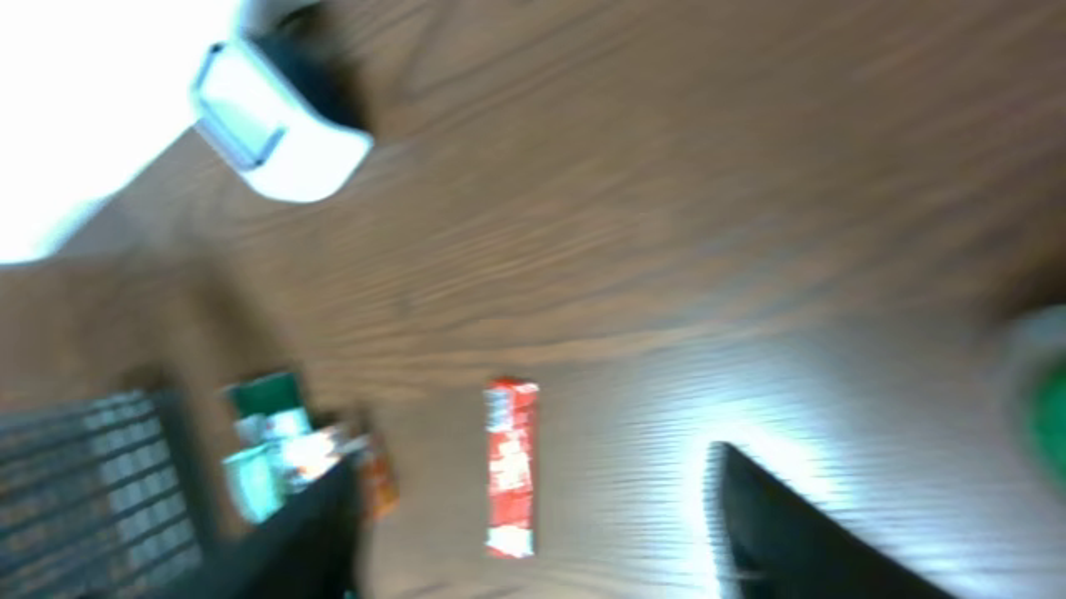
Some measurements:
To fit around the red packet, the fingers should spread 0.04 m.
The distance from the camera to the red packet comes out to 0.42 m.
